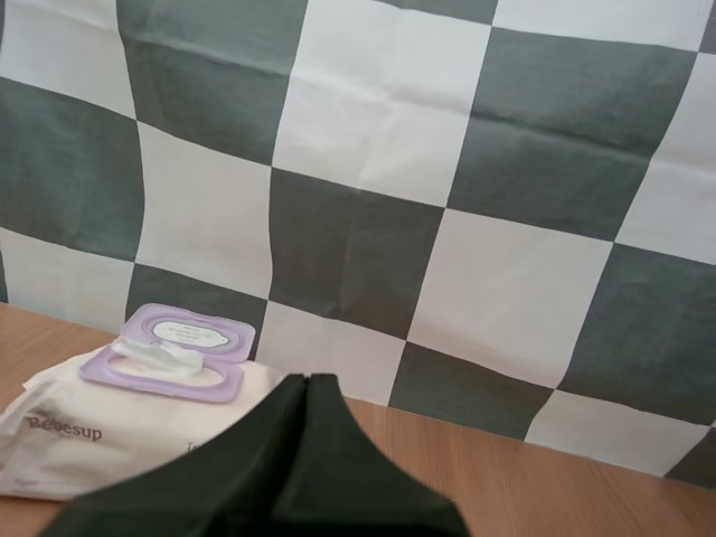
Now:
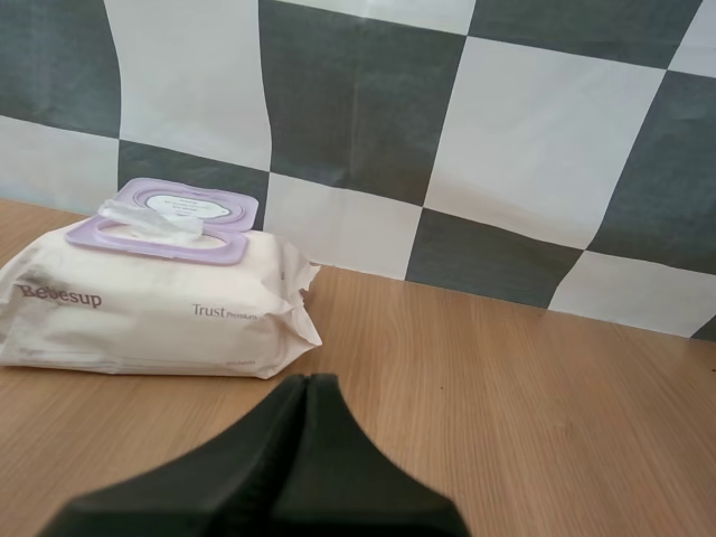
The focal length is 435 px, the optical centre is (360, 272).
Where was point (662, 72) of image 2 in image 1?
[610, 244]
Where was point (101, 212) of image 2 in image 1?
[113, 345]
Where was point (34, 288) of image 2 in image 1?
[41, 420]
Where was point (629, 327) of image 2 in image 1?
[602, 464]
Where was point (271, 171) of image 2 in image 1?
[269, 300]
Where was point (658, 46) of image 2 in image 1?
[604, 224]
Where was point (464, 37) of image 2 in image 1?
[443, 208]
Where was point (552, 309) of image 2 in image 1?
[528, 441]
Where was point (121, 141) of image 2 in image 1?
[136, 264]
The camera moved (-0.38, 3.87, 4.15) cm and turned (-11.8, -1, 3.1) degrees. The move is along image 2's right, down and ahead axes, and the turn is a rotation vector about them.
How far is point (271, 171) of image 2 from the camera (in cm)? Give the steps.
In image 1: (269, 300)
Lens distortion: small
With the camera's turn undone = (269, 300) rotated by (11.8, 1, -3.1) degrees = (276, 215)
Parallax in y = 215 − 171 = 44 px
Pixels from centre = 215 − 272 = -57 px
Depth = (focal length × move down − pixels from centre × move ahead) / parallax = (435 × 3.87 − (-57) × 4.15) / 44 = (1683.45 − (-236.55)) / 44 = 1920 / 44 = 43.6 cm
